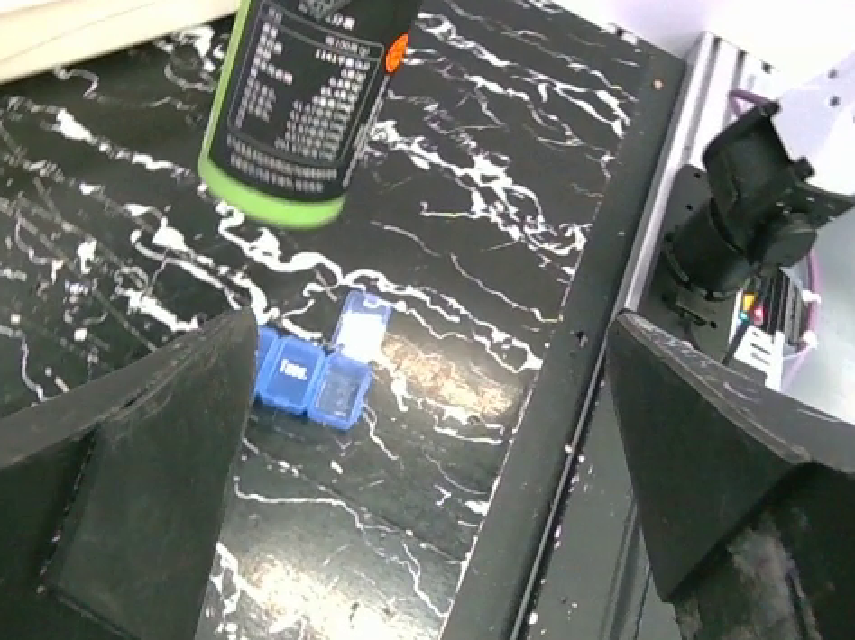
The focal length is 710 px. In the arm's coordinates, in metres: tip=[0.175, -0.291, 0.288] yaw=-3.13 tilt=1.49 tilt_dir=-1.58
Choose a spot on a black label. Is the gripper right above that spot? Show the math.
Black label: pixel (307, 73)
Spot straight below the gripper: (297, 571)
Offset right in the picture ~ -0.035 m
Offset up in the picture ~ 0.082 m
Picture right, in the arm's axes = (cos(yaw), sin(yaw)) = (cos(-3.13), sin(-3.13)) = (-1.000, -0.012)
Picture up, in the arm's axes = (-sin(yaw), cos(yaw)) = (0.012, -1.000)
Move = offset right * picture right + offset up * picture up = -0.035 * (-1.000, -0.012) + 0.082 * (0.012, -1.000) = (0.036, -0.082) m
New position = tip + move = (0.175, -0.291) + (0.036, -0.082) = (0.211, -0.373) m
Distance to move = sqrt(0.036**2 + (-0.082)**2) = 0.090 m
Lined up (within 0.02 m)? 0.090 >= 0.02, so no
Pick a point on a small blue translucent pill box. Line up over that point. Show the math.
Small blue translucent pill box: pixel (314, 375)
Spot straight below the gripper: (297, 571)
Offset right in the picture ~ -0.006 m (as if seen from straight overhead; perspective puts the point's pixel right of the landing spot)
Offset up in the picture ~ 0.100 m
Picture right, in the arm's axes = (cos(yaw), sin(yaw)) = (cos(-3.13), sin(-3.13)) = (-1.000, -0.012)
Picture up, in the arm's axes = (-sin(yaw), cos(yaw)) = (0.012, -1.000)
Move = offset right * picture right + offset up * picture up = -0.006 * (-1.000, -0.012) + 0.100 * (0.012, -1.000) = (0.007, -0.100) m
New position = tip + move = (0.175, -0.291) + (0.007, -0.100) = (0.182, -0.391) m
Distance to move = sqrt(0.007**2 + (-0.100)**2) = 0.100 m
Already lined up (within 0.02 m)? 0.100 >= 0.02, so no
